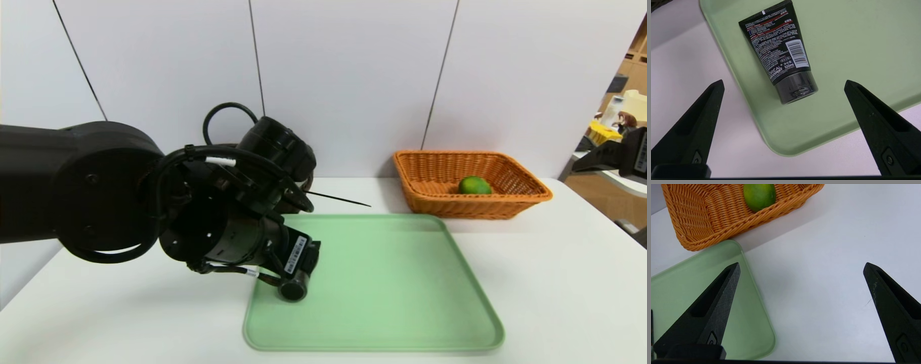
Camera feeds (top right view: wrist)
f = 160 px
**So how far away from us is the tube at x=778, y=45 in this picture?
A. 62.2 cm
B. 42.2 cm
C. 19.5 cm
D. 28.7 cm**
C

**The tube at x=778, y=45 less wide than 8.9 cm?
A. Yes
B. No**
A

**How far would I have to move to get from the tube at x=778, y=45 to the cap at x=796, y=87 in a straight line?
A. 8.4 cm
B. 5.5 cm**
B

